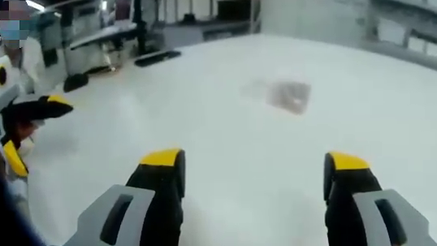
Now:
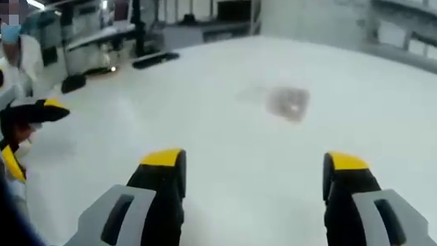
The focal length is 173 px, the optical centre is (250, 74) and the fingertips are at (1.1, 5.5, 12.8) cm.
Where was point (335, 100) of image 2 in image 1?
[335, 95]
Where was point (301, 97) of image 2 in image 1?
[303, 91]
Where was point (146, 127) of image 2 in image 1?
[149, 122]
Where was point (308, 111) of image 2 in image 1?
[309, 107]
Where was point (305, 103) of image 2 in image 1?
[307, 98]
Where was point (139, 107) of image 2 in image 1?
[141, 105]
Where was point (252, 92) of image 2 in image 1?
[252, 88]
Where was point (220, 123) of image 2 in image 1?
[222, 117]
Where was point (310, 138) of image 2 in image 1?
[311, 133]
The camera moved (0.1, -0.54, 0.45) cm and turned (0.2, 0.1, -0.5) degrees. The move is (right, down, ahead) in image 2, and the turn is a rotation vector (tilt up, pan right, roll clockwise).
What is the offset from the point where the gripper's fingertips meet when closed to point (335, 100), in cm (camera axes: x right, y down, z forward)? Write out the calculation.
In image 1: (335, 95)
Lens distortion: too large to triangulate
Depth by eye ≈ 31.1 cm
Right of the camera ≈ 16.8 cm
Down from the camera ≈ 5.1 cm
From the fingertips = (right, down, depth) − fingertips = (16.8, 5.1, 31.1) − (1.1, 5.5, 12.8) = (15.7, -0.4, 18.3) cm
Is that point where the fingertips would close? no
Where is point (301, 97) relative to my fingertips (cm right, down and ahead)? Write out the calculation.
In image 1: (303, 91)
Lens distortion: small
Corrected for the turn = (303, 91) rotated by (-0.2, -0.1, 0.5) degrees = (303, 92)
Shift in y = 92 − 97 = -5 px, too small to triangulate
Depth by eye ≈ 29.0 cm
Right of the camera ≈ 9.0 cm
Down from the camera ≈ 3.9 cm
From the fingertips = (right, down, depth) − fingertips = (9.0, 3.9, 29.0) − (1.1, 5.5, 12.8) = (7.9, -1.6, 16.2) cm
Is that point where the fingertips would close? no
